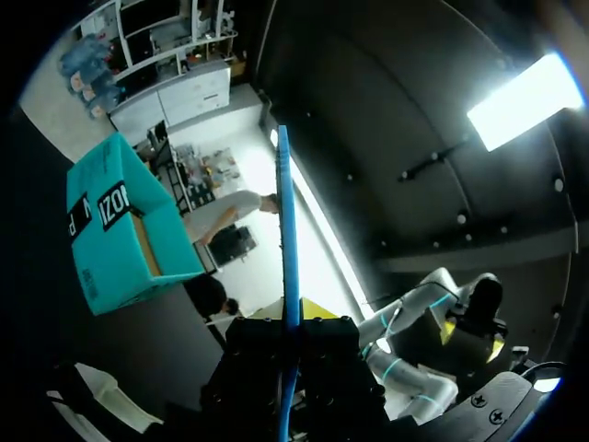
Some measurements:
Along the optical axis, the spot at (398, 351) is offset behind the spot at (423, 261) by 0.89m.
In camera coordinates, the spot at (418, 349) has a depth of 3.05m.
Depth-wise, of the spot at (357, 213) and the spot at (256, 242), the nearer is the spot at (256, 242).
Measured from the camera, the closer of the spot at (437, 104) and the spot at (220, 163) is the spot at (437, 104).
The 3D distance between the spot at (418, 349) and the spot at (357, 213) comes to 3.44m.
